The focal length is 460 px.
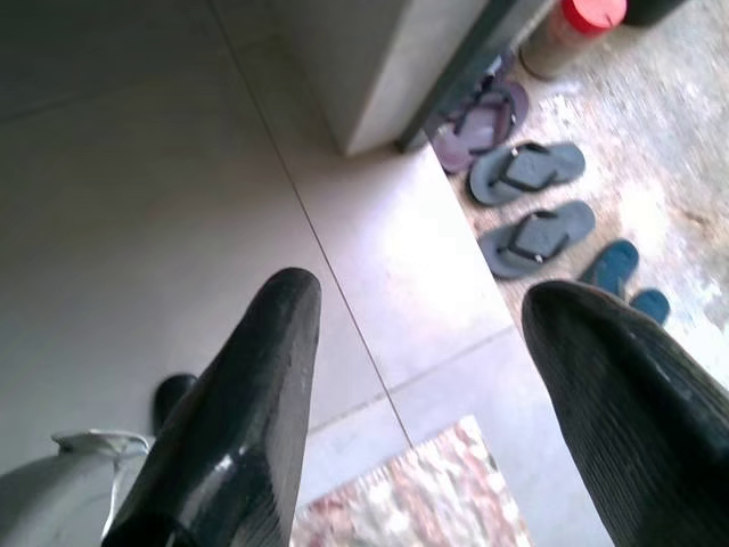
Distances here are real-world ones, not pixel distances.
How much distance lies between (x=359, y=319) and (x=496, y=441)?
0.921 feet

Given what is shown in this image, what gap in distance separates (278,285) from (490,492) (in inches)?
27.01

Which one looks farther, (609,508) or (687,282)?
(687,282)

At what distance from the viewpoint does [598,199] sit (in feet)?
2.603

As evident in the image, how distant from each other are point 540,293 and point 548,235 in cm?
71.8

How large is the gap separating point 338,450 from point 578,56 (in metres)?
0.783

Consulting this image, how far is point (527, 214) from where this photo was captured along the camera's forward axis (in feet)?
2.501

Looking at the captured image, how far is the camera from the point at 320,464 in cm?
65.1

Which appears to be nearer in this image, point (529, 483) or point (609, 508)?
point (609, 508)

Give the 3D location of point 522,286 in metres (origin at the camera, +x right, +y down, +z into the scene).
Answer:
(0.262, 0.038, 0.764)

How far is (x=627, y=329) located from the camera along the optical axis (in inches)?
2.77

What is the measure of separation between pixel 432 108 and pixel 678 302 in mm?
567

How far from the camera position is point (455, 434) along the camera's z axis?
66.4 centimetres

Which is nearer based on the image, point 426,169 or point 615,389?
point 615,389

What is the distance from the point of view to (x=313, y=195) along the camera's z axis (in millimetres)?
715

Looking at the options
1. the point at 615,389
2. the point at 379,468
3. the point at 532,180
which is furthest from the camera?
the point at 532,180

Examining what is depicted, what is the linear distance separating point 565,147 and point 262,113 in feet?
1.688

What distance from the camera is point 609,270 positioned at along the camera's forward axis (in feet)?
2.504

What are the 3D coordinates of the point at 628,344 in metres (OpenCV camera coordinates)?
(0.039, 0.012, 0.068)

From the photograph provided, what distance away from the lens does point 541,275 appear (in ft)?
2.519

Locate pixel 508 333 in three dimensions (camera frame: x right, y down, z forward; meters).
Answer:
(0.223, 0.108, 0.713)

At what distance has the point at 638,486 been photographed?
0.065m

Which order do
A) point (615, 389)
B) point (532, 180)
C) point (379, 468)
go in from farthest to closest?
point (532, 180) > point (379, 468) > point (615, 389)
